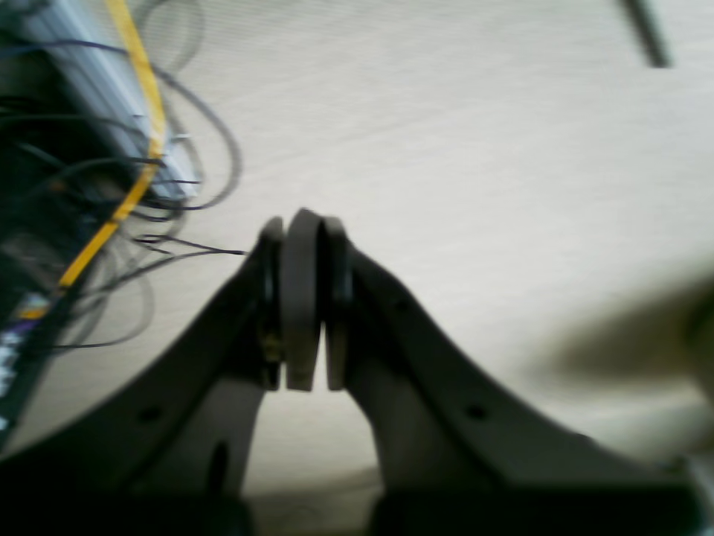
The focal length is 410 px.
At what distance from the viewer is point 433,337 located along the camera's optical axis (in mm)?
76

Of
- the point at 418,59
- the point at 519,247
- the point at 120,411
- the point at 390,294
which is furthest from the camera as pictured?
the point at 519,247

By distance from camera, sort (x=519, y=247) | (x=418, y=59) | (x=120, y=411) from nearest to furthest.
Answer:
(x=120, y=411) → (x=418, y=59) → (x=519, y=247)

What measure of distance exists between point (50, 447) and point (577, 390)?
651 mm

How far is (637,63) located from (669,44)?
0.071ft

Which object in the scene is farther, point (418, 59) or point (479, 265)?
point (479, 265)

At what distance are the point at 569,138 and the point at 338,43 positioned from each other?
20.3 centimetres

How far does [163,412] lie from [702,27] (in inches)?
16.51

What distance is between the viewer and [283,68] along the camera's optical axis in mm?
289

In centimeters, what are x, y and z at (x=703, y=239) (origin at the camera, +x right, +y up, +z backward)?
(34.1, 2.8, -43.7)

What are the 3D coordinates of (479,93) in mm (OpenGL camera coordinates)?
(92, 133, -321)

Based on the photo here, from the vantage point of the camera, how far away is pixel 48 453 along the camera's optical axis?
0.05 metres

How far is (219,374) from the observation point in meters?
0.07

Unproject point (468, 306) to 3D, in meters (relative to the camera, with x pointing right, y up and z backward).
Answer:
(0.118, -0.041, -0.455)

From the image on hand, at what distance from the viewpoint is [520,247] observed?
0.41 metres

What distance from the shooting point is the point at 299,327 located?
3.70 inches

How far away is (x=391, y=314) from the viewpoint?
3.18 inches

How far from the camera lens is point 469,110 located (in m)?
0.33

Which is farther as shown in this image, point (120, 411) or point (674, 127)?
point (674, 127)

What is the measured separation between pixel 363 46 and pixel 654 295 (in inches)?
16.54

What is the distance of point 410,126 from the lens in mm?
329

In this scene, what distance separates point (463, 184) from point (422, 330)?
30.9 cm

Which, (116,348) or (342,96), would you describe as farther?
(116,348)
